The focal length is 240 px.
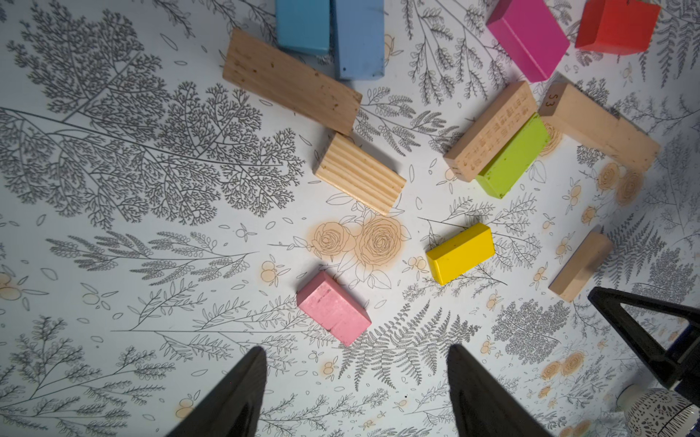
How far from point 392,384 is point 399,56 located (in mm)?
280

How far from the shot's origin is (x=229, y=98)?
0.472ft

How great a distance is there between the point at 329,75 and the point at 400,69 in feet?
0.16

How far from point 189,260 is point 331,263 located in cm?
9.8

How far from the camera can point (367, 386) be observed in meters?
0.25

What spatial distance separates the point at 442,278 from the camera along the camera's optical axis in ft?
0.70

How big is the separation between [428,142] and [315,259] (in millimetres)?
120

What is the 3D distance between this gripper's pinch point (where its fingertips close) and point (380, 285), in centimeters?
12.2

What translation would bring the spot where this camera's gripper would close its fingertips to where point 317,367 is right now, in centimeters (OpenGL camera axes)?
(-3.3, -7.8, -12.7)

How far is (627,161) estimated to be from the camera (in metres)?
0.23

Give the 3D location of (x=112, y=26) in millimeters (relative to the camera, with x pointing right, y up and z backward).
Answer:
(-120, 89, -122)

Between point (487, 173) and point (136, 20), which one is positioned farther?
point (487, 173)

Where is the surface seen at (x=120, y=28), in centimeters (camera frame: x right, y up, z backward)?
(-11.7, 8.9, -12.3)

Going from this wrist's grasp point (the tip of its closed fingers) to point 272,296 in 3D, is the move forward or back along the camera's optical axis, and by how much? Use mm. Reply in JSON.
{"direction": "forward", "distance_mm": 94}

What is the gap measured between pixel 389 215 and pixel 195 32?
15.9 centimetres

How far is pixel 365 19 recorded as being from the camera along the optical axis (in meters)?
0.14

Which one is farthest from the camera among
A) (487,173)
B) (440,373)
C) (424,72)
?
(440,373)

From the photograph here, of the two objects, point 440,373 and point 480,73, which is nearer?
point 480,73

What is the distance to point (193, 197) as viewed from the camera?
6.08 inches

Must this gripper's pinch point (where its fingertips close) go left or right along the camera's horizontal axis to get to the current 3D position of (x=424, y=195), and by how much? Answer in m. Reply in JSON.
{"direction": "right", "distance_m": 0.058}

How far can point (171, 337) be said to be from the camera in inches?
6.98

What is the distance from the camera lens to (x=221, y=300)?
0.588ft

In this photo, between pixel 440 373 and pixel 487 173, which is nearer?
pixel 487 173

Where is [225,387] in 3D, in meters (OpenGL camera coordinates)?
(-0.037, -0.046, -0.071)

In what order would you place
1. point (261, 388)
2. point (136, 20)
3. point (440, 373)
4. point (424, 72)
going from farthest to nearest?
1. point (440, 373)
2. point (424, 72)
3. point (136, 20)
4. point (261, 388)

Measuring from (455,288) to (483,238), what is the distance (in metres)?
0.06

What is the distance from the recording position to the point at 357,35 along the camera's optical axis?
0.14m
